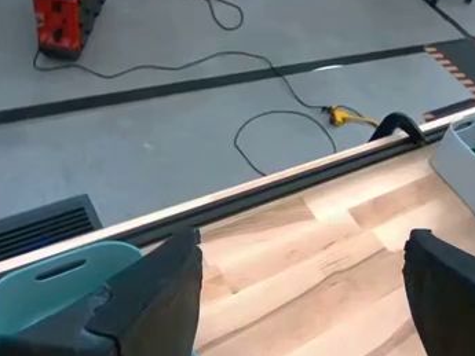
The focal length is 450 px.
Ignoring left-right and up-down, how far ahead of the fingers along the gripper's pointing direction is the teal bin at (x=22, y=298) (centimeters)? No need to be exact.
~25 centimetres
The teal bin at (x=22, y=298) sideways from the fingers: how far (centimeters)? No need to be exact.
left: 24 centimetres
For the teal bin at (x=22, y=298), give the up-or-down offset from the gripper's boresight in the wrist image. Report lengths in centimeters. No need to be exact.
down: 20 centimetres
